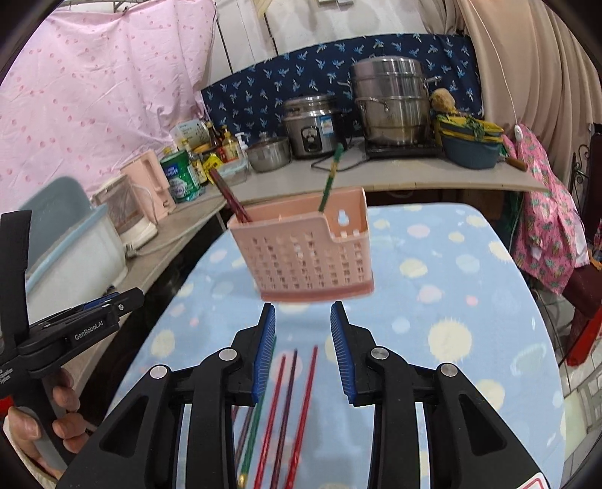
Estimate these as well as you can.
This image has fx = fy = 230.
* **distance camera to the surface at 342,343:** 9.1cm
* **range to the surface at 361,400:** 6.4cm
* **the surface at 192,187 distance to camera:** 85.7cm
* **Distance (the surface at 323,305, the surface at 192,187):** 78.4cm
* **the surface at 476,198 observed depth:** 60.7cm
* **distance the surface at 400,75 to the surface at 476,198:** 47.3cm
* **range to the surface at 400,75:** 52.9cm
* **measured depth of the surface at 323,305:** 34.8cm
